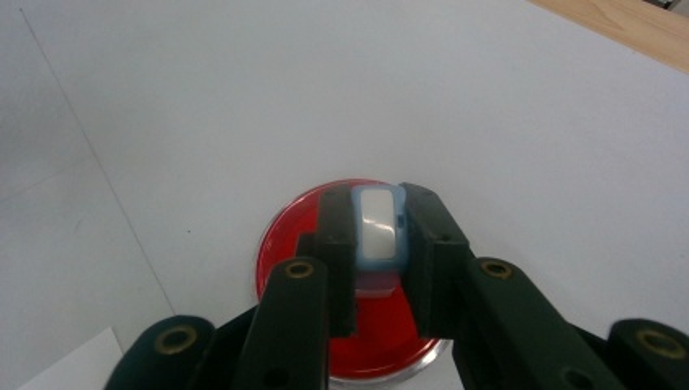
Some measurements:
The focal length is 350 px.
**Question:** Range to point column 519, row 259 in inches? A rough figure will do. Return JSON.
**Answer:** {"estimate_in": 6}

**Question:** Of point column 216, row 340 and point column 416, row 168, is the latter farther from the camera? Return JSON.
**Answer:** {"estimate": true}

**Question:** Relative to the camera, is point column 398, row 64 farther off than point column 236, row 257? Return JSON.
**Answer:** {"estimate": true}

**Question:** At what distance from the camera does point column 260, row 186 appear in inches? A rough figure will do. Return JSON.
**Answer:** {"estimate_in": 7}

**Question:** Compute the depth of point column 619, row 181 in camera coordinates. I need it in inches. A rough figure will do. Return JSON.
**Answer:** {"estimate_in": 7}

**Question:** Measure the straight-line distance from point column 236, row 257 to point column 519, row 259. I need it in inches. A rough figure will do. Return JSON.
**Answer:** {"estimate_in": 5}

